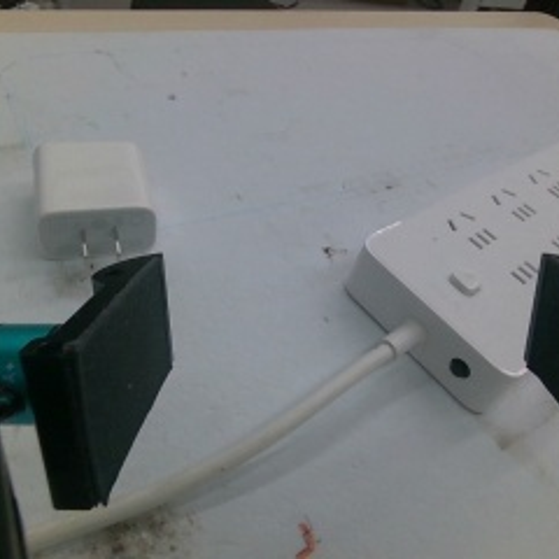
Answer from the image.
Input: To get the white charger over to the white power strip, would it have to go right or left in the image?
Output: right
Input: Hey, quick question: would the white charger be too wide for the gripper if the fingers open to 3.1 cm? Return a boolean.
Output: true
